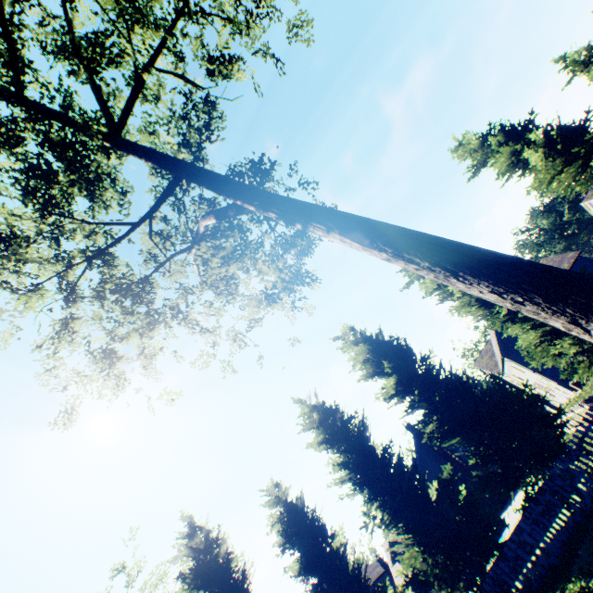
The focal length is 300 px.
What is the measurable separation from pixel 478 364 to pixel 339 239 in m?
52.3

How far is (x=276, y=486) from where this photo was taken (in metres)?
17.2

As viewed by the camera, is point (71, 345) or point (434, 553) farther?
point (434, 553)

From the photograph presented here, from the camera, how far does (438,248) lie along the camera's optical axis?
3988 mm

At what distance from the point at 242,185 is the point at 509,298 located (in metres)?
5.42

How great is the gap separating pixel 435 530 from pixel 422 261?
14.4 m

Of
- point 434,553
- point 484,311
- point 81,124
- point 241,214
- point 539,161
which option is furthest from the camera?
point 539,161

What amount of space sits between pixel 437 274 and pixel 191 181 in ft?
20.0

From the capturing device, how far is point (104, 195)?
1126 centimetres

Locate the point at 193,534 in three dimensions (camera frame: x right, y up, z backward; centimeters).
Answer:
(-626, -1439, -1795)

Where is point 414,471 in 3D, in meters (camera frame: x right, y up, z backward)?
(5.91, -8.74, -14.84)

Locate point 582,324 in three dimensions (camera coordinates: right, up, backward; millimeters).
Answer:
(2902, -287, -3010)

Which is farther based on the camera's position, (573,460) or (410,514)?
(410,514)

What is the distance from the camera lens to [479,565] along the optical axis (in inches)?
476

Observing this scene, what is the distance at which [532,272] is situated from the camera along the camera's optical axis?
335 cm

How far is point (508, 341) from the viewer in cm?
3469

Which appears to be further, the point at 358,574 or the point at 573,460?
the point at 358,574

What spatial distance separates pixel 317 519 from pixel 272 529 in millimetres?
2671

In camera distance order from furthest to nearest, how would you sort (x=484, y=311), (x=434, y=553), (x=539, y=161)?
(x=539, y=161)
(x=484, y=311)
(x=434, y=553)

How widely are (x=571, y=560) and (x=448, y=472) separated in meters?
4.65

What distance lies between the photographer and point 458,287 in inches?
154

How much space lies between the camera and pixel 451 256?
12.7 ft

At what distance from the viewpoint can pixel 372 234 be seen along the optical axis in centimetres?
457
